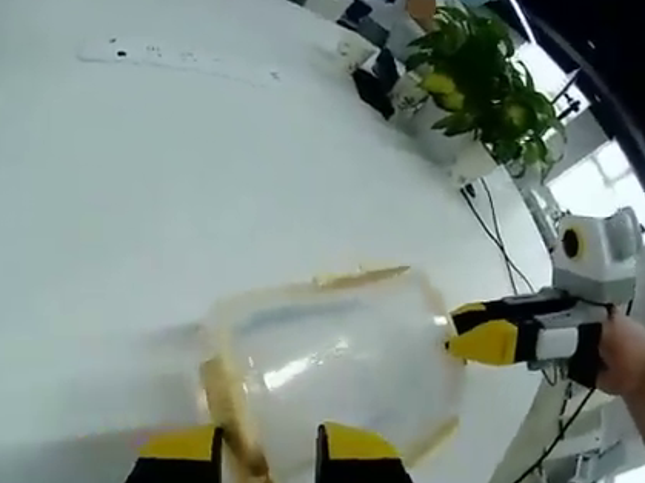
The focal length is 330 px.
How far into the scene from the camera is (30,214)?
14.0 cm

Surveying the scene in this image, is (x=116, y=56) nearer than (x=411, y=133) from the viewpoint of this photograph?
Yes

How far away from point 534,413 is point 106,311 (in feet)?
11.611

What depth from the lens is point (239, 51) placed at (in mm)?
399

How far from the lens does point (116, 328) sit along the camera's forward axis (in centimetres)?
14.8

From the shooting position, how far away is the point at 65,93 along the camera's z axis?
0.195 meters

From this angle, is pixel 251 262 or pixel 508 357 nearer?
pixel 508 357

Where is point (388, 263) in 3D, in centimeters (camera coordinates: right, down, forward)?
(7.0, 2.2, 34.0)

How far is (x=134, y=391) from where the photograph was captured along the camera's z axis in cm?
13.7

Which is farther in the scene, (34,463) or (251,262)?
(251,262)

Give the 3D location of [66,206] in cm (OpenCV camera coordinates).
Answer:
(-15.9, -2.7, 15.9)

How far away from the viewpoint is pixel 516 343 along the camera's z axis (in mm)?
177

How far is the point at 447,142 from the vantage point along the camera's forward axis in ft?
1.924

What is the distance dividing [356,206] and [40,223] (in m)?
0.295

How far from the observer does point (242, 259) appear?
22.6 centimetres

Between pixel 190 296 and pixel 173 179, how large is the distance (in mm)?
94

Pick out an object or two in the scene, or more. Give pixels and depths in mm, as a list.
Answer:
- plant (479, 79): 480 mm
- yellow latch (234, 417): 100 mm
- white table (14, 205): 134 mm

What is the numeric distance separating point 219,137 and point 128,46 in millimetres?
175
